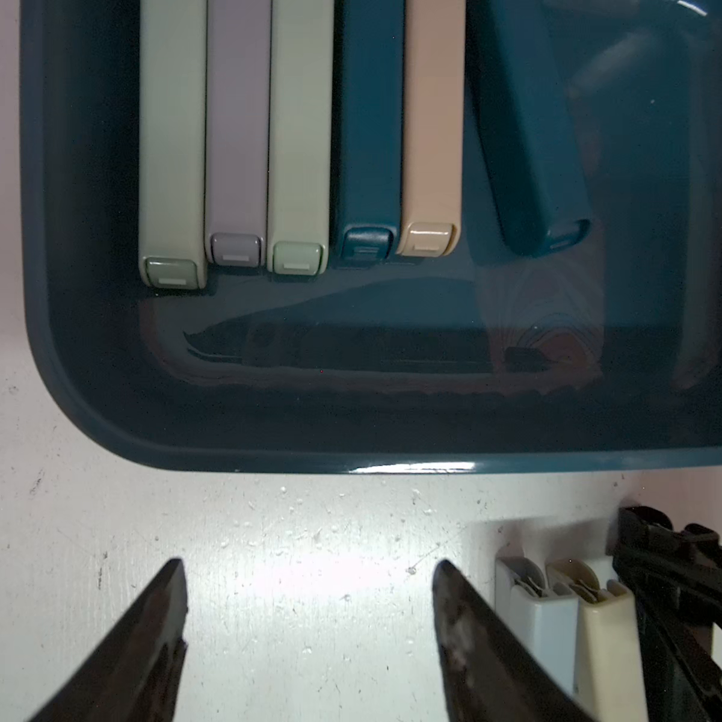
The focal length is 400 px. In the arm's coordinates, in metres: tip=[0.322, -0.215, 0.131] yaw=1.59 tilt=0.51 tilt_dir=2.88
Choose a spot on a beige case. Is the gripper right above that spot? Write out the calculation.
Beige case: at (433, 33)
Where the gripper would land: (269, 464)
Gap right in the picture ≈ 0.071 m
Gap up in the picture ≈ 0.189 m
Picture right, in the arm's axes = (cos(yaw), sin(yaw)) = (cos(1.59), sin(1.59)) = (-0.019, 1.000)
Picture up, in the arm's axes = (-sin(yaw), cos(yaw)) = (-1.000, -0.019)
Move = gap right × picture right + gap up × picture up = 0.071 × (-0.019, 1.000) + 0.189 × (-1.000, -0.019) = (-0.190, 0.067) m
New position = tip + move = (0.322, -0.215) + (-0.190, 0.067) = (0.132, -0.148) m
Length of the move = √((-0.190)² + 0.067²) = 0.201 m
Lined up (within 0.02 m)? 0.201 ≥ 0.02, so no
